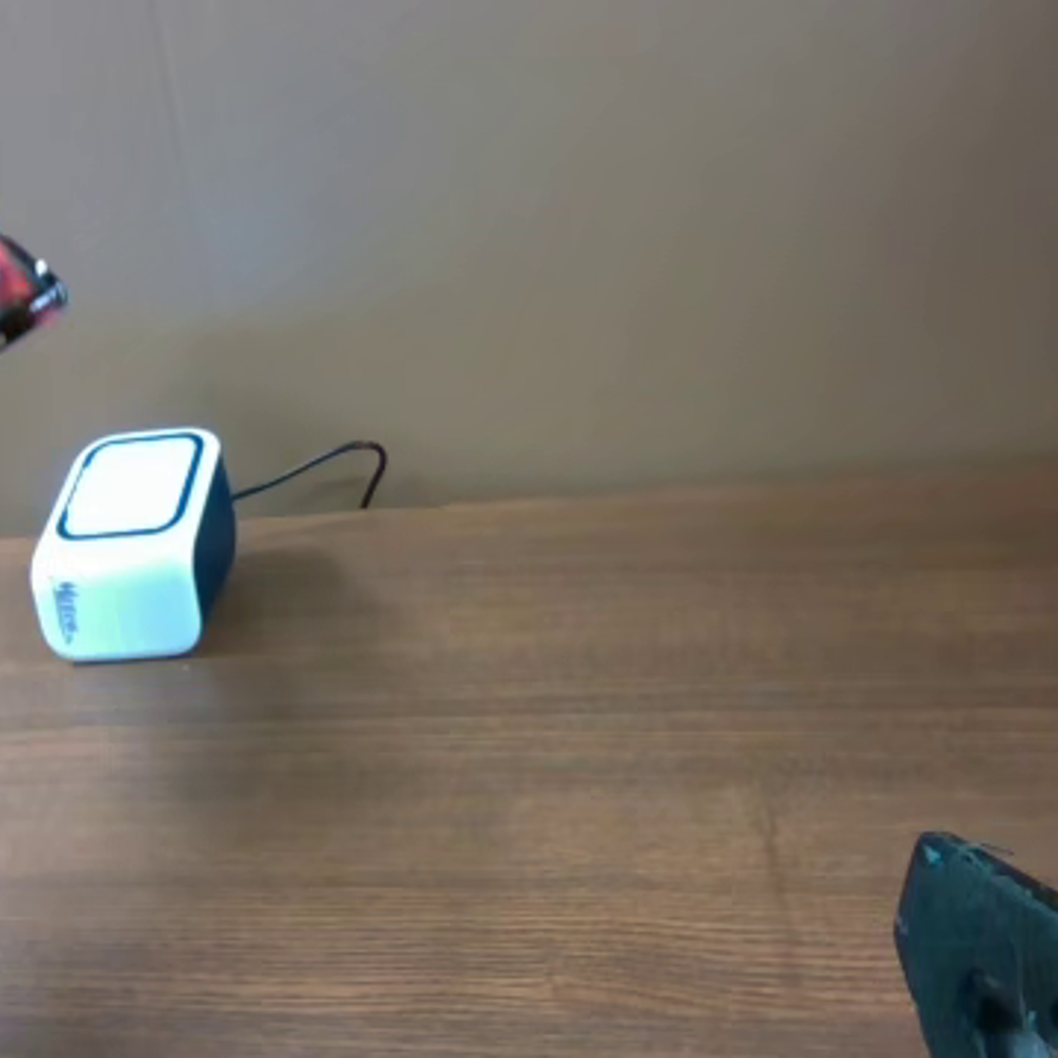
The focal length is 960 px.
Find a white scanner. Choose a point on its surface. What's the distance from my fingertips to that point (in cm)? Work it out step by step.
Where the fingertips would meet: at (438, 875), depth ≈ 9.5 cm
White scanner: at (130, 551), depth ≈ 49.0 cm
Forward = object depth - fingertip depth = 49.0 - 9.5 = 39.5 cm
Right of the fingertips ≈ -15.9 cm
Down from the fingertips ≈ -2.2 cm
Distance = √(forward² + right² + down²) = √(39.5² + (-15.9)² + (-2.2)²) = 42.6 cm
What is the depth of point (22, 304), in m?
0.43
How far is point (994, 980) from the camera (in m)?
0.08
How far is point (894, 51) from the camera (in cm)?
51.8
